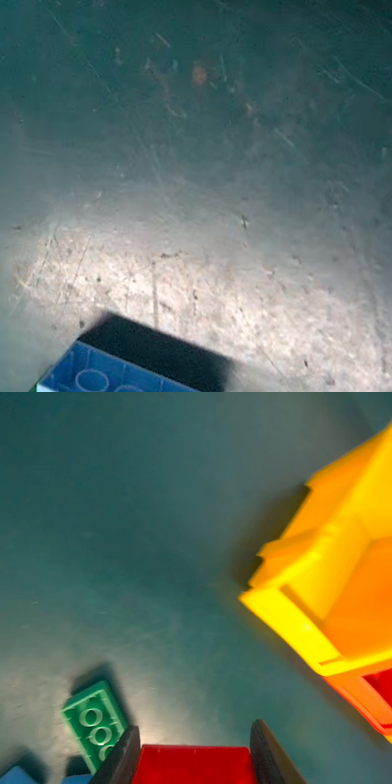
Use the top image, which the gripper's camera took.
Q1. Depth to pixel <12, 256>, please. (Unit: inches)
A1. 8.8 in

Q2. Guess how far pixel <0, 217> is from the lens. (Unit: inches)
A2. 8.6 in

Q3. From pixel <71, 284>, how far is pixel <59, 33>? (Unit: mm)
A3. 94 mm

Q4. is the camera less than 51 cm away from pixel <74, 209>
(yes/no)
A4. yes

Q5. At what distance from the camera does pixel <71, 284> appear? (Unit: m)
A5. 0.218 m

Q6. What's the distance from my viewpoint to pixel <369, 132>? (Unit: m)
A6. 0.176 m

